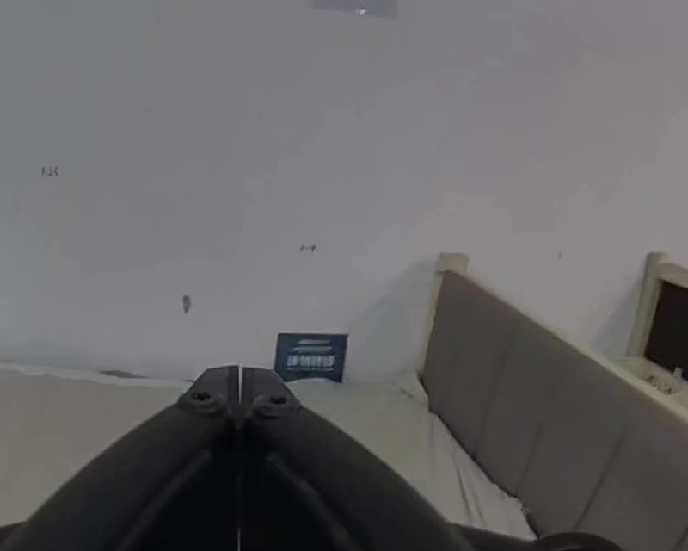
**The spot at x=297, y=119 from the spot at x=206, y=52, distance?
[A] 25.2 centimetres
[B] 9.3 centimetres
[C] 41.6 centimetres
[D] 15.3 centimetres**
A

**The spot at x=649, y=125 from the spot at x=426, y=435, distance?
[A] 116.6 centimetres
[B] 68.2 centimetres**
A

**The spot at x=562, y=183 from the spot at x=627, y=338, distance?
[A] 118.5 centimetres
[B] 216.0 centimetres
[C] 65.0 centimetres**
C

